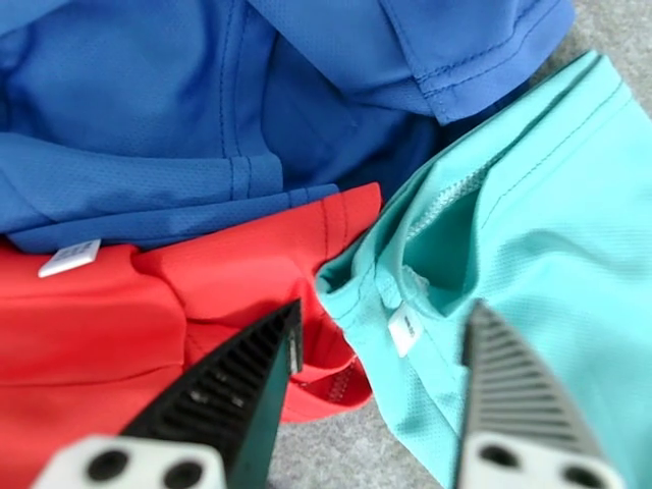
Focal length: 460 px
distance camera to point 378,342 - 150 mm
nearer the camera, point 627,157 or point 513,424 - point 513,424
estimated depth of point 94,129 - 140 mm
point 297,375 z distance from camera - 148 mm
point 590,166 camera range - 164 mm
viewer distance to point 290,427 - 177 mm
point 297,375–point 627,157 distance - 143 mm
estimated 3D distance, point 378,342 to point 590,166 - 99 mm
